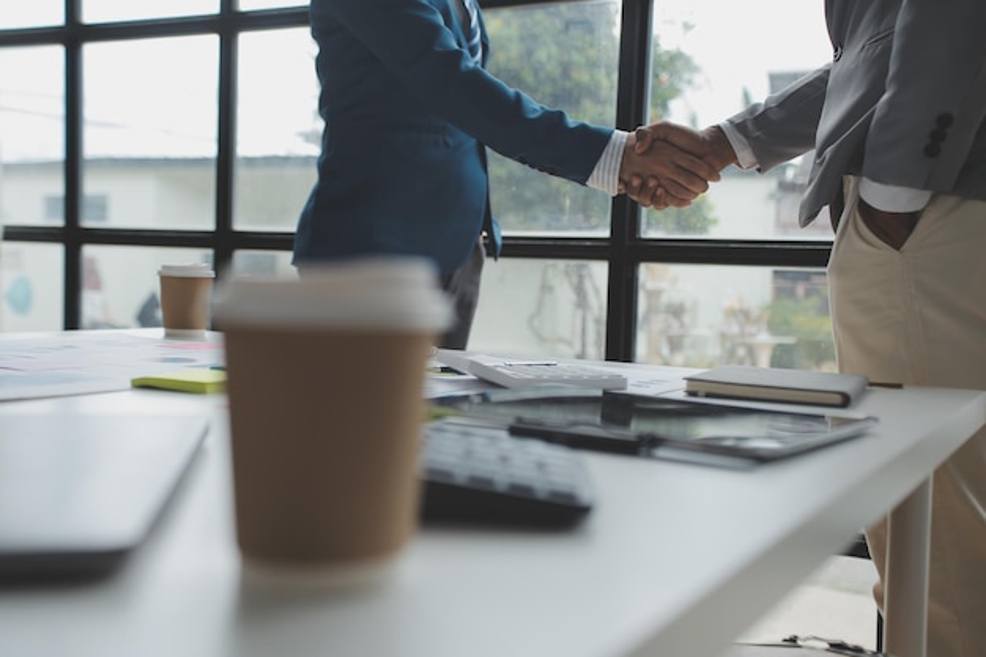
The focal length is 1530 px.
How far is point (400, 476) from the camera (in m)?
0.659
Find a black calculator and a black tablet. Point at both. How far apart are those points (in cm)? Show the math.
Black calculator: pixel (500, 478), depth ~ 74.3 cm
Black tablet: pixel (659, 426), depth ~ 96.6 cm
Difference in the image plane ~ 10.2 cm
Depth difference = 96.6 - 74.3 = 22.3 cm
Total distance = sqrt(difference in the image plane**2 + depth difference**2) = sqrt(10.2**2 + 22.3**2) = 24.5 cm
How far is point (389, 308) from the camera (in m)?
0.631
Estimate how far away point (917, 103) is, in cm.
139.2
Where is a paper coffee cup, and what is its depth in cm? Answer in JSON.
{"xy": [329, 413], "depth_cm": 64.0}
